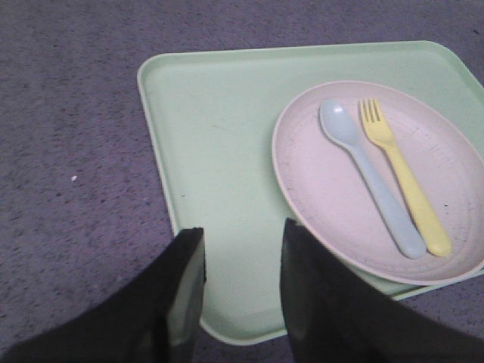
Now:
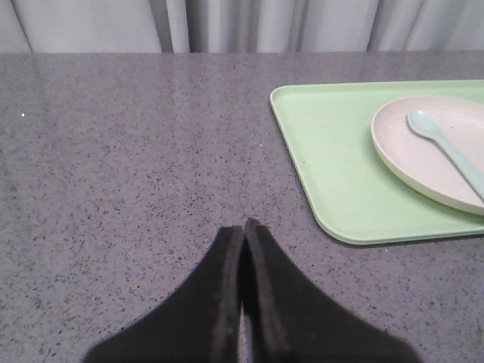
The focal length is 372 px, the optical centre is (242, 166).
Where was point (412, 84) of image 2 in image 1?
[332, 49]
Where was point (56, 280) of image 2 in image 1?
out of view
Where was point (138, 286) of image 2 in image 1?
out of view
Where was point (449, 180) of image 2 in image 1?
[360, 216]
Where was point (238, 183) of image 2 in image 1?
[80, 246]
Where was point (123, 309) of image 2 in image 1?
out of view
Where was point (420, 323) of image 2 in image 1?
out of view
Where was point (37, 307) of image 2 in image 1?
out of view
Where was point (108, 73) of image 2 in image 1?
out of view
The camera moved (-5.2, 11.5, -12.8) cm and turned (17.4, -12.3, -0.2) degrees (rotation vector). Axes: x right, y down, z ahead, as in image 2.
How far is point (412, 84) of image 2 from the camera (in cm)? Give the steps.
In image 1: (332, 49)
Lens distortion: small
Corrected for the turn = (332, 49) rotated by (-17.4, 12.3, 0.2) degrees = (416, 162)
Shift in y = 162 - 84 = 78 px
Pixels from centre = 162 - 166 = -4 px
Depth = (focal length * move down - pixels from centre * move ahead) / shift = (372 * 11.5 - (-4) * (-12.8)) / 78 = (4278 - 51.2) / 78 = 4226.8 / 78 = 54.2 cm
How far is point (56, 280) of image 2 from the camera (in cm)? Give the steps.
In image 1: out of view, so can't triangulate
Depth by eye: about 28.3 cm
